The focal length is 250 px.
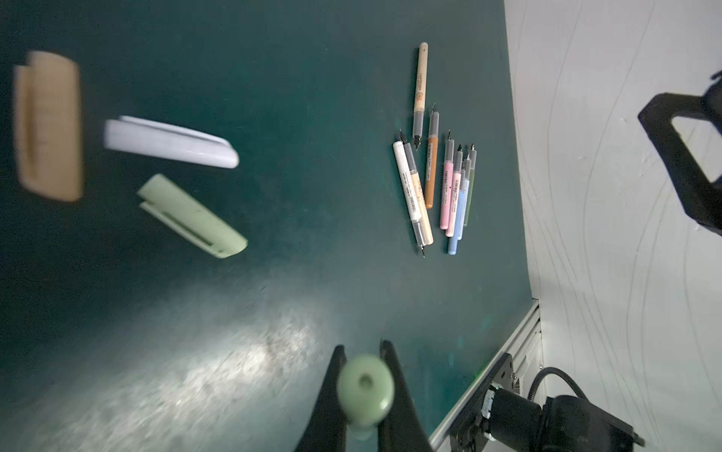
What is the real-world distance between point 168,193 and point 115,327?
6.7 cm

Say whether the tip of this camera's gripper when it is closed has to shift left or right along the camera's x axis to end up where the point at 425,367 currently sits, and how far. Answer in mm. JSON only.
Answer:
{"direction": "right", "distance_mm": 81}

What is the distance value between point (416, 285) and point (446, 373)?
125 mm

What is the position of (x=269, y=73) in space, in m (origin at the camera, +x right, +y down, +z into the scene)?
(-0.062, -0.097, 0.183)

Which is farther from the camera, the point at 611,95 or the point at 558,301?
the point at 558,301

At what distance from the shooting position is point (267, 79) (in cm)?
18.2

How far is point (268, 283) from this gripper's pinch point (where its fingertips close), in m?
0.103

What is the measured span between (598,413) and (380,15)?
1.622 ft

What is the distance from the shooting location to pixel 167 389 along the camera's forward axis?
5.44 inches

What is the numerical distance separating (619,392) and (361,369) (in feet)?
2.409

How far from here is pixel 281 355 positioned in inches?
7.09

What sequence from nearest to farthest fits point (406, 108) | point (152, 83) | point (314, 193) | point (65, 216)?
point (65, 216) < point (152, 83) < point (314, 193) < point (406, 108)

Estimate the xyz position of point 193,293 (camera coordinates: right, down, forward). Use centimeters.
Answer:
(-9.5, 4.2, 14.8)

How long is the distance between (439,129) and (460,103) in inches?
2.93

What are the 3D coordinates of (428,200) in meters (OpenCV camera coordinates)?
(0.084, -0.018, 0.296)

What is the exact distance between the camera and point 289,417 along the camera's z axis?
183 millimetres

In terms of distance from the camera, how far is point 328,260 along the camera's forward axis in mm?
211

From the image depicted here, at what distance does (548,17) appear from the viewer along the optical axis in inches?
19.69

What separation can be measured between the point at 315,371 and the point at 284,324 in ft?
0.154

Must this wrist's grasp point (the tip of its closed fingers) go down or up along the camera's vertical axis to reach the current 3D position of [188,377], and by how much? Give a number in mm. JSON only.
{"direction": "down", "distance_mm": 35}

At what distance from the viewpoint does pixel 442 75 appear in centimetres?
34.1

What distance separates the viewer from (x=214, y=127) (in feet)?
0.521

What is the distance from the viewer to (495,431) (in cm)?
34.4

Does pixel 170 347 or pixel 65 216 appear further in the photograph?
pixel 170 347

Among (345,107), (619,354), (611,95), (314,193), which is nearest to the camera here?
(314,193)

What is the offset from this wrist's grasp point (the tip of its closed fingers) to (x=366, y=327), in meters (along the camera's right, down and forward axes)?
(0.011, 0.045, 0.141)

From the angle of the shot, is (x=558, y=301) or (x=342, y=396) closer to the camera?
(x=342, y=396)
